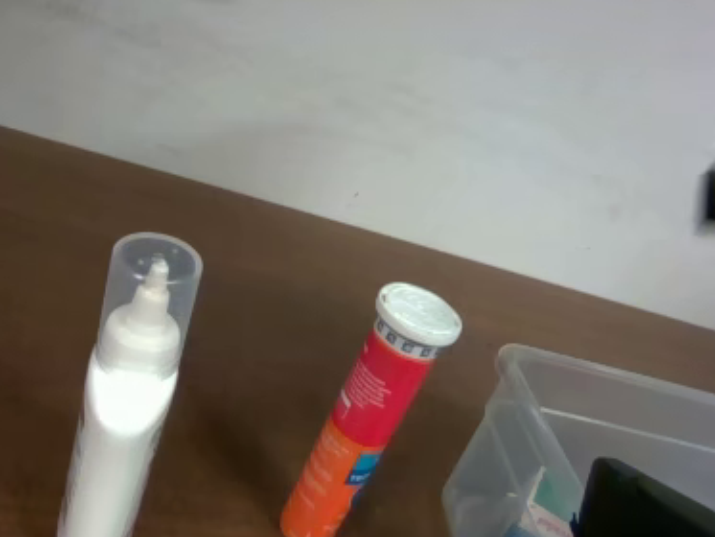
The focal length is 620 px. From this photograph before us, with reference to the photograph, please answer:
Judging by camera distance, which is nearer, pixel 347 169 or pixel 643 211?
pixel 347 169

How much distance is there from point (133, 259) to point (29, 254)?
250 mm

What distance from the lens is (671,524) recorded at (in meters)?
0.079

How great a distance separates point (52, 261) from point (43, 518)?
8.04 inches

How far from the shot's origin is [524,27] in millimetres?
582

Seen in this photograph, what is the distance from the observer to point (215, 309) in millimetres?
431

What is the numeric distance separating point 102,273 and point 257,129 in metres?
0.234

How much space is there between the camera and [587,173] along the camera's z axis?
664mm

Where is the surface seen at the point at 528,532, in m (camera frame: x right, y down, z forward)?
(0.074, 0.115, 0.279)

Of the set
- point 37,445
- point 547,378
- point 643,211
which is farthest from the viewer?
point 643,211

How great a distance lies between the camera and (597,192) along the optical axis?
0.677m

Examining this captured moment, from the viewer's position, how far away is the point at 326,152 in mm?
610

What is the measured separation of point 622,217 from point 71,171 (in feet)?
1.828

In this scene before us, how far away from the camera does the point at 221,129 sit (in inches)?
22.97

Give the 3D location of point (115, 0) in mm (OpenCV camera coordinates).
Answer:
(-208, -230, 515)

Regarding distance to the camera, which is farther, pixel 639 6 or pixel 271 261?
pixel 639 6

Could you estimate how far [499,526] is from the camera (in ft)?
0.992

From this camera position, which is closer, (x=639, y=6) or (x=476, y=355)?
(x=476, y=355)

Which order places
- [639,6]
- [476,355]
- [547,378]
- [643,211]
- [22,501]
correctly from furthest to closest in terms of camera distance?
[643,211] → [639,6] → [476,355] → [547,378] → [22,501]

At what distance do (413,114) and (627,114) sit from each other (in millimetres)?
212

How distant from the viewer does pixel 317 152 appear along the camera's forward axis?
609mm

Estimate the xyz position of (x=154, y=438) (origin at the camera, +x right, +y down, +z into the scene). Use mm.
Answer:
(-70, 59, 207)

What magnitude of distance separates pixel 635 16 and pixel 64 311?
1.799ft
